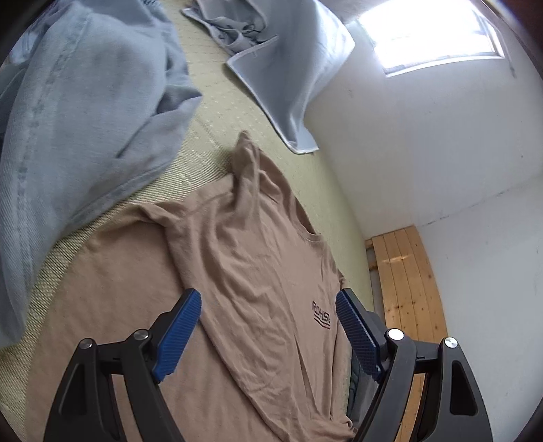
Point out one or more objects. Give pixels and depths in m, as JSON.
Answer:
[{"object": "pale green mattress", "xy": [209, 110], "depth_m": 0.299}]

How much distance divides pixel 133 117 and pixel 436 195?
1.711 m

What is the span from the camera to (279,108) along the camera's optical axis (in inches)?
22.68

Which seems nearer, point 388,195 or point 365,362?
point 365,362

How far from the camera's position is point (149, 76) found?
0.113 m

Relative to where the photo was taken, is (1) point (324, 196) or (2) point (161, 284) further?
(1) point (324, 196)

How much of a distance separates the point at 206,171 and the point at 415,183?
1441 millimetres

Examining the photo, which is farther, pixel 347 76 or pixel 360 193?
pixel 360 193

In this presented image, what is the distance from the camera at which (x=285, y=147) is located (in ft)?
1.875

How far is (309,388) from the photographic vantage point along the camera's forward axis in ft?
0.880

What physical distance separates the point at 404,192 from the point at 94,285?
158.2 cm

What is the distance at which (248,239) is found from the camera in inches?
10.72

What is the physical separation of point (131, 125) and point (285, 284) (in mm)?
293

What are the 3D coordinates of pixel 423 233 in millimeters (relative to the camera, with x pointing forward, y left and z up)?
(1360, -1202, -76)

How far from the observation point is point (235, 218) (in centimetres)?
25.1

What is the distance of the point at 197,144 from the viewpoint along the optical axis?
0.251 meters

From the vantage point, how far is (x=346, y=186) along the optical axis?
132.2cm

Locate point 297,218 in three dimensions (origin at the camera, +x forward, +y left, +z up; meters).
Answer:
(0.428, -0.054, 0.004)
